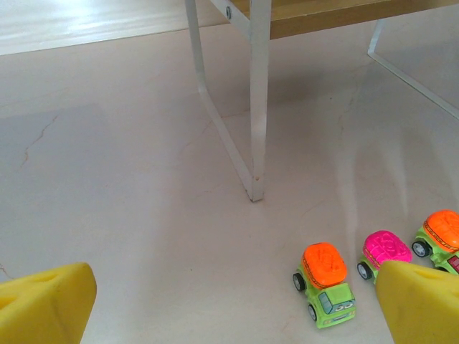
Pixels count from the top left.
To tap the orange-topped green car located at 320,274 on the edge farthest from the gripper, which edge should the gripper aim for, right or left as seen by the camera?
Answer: Right
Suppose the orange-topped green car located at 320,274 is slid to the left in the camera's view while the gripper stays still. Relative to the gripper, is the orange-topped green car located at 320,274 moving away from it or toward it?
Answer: Toward it
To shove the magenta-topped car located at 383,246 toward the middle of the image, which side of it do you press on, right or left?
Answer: Right
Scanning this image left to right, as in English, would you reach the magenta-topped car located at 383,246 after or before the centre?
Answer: After
